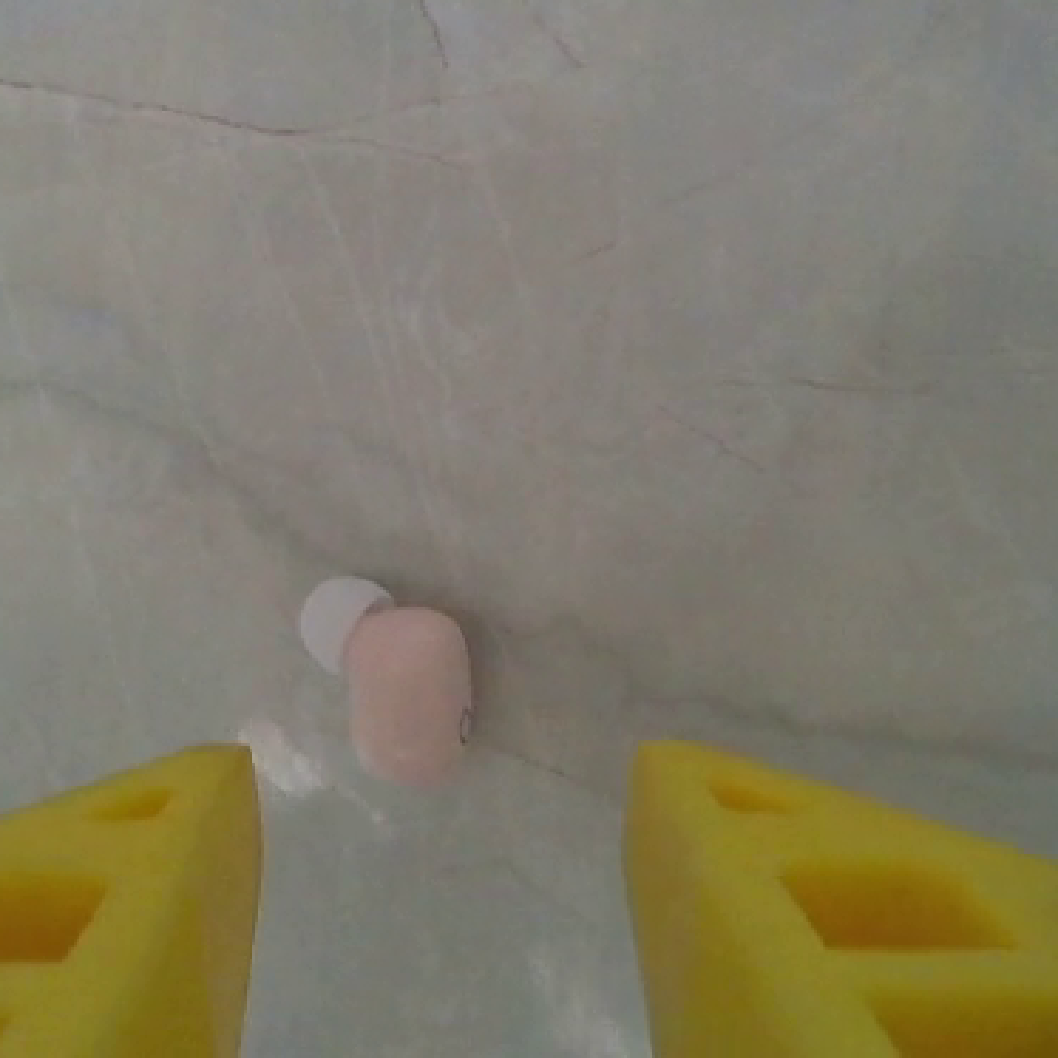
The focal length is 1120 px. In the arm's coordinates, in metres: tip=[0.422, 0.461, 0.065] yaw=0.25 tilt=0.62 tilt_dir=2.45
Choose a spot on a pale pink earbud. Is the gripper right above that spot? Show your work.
Pale pink earbud: pixel (407, 662)
Spot straight below the gripper: (583, 680)
Gap right in the image ≈ -0.018 m
Gap up in the image ≈ 0.003 m
Image right, in the arm's axes = (cos(yaw), sin(yaw)) = (cos(0.25), sin(0.25)) = (0.969, 0.247)
Image up, in the arm's axes = (-sin(yaw), cos(yaw)) = (-0.247, 0.969)
Move = gap right * image right + gap up * image up = -0.018 * (0.969, 0.247) + 0.003 * (-0.247, 0.969) = (-0.018, -0.002) m
Target = tip + move = (0.422, 0.461) + (-0.018, -0.002) = (0.404, 0.459) m
Length of the move = sqrt((-0.018)^2 + (-0.002)^2) = 0.018 m
Lined up (within 0.02 m)? 0.018 < 0.02, so yes
